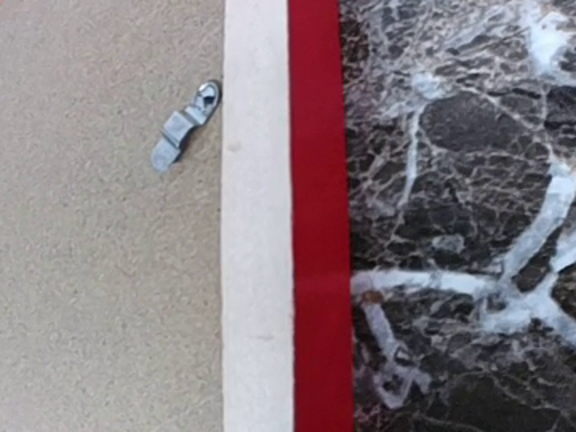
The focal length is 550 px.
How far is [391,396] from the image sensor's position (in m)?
0.10

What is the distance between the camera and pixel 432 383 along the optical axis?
0.09 meters

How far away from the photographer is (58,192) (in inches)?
6.22

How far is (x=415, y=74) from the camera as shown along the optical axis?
0.341 feet

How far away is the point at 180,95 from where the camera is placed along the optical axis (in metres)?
0.13

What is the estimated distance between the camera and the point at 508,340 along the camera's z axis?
8.6cm

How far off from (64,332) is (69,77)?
0.08m

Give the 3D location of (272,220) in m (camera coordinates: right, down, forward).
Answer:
(-0.003, 0.001, 0.094)

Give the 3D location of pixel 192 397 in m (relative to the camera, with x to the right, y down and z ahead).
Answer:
(-0.021, 0.040, 0.115)

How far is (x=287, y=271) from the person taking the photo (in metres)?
0.09

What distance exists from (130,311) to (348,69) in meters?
0.08

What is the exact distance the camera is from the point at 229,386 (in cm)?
9.4

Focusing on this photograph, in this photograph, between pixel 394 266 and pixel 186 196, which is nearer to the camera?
pixel 394 266

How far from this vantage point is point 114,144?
145 mm

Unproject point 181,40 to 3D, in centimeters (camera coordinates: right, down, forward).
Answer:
(-2.7, -4.5, 13.5)

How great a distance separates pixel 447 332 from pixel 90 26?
143mm

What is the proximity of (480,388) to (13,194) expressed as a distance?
16.2 centimetres

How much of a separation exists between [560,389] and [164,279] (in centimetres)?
8.8

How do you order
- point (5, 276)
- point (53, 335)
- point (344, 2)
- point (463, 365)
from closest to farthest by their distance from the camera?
point (463, 365) < point (344, 2) < point (53, 335) < point (5, 276)

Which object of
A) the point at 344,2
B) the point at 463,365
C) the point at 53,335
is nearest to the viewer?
the point at 463,365

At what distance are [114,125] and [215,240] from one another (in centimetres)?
5.3

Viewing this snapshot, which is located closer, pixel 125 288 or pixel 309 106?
pixel 309 106

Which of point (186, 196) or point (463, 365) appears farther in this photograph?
point (186, 196)
